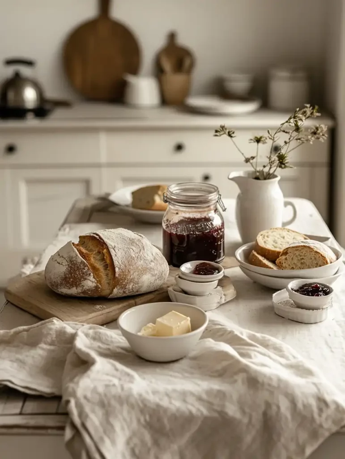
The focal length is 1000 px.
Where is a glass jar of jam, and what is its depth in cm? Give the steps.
Position in the image: (193, 223)
Opposite edges: (192, 260), (193, 183)
Size in the image = sqrt((193 - 192)**2 + (260 - 183)**2) = 77 px
Real size ~ 15.4 cm
Depth = focal length * real size / size in the image = 1000 * 15.4 / 77 = 200.0 cm
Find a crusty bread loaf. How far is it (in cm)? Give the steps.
Position in the image: (107, 266)
Opposite edges: (45, 270), (166, 261)
Size in the image = sqrt((166 - 45)**2 + (270 - 261)**2) = 121 px
Real size ~ 22.0 cm
Depth = focal length * real size / size in the image = 1000 * 22.0 / 121 = 181.8 cm
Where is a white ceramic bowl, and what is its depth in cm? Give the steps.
Position in the image: (289, 272)
Opposite edges: (236, 259), (337, 270)
Size in the image = sqrt((337 - 236)**2 + (270 - 259)**2) = 102 px
Real size ~ 19.0 cm
Depth = focal length * real size / size in the image = 1000 * 19.0 / 102 = 186.3 cm
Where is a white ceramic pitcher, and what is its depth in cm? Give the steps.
Position in the image: (259, 205)
Opposite edges: (250, 172), (265, 229)
Size in the image = sqrt((265 - 250)**2 + (229 - 172)**2) = 59 px
Real size ~ 12.7 cm
Depth = focal length * real size / size in the image = 1000 * 12.7 / 59 = 215.3 cm
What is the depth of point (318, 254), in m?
1.86
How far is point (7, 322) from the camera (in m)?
1.78
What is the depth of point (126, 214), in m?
2.43
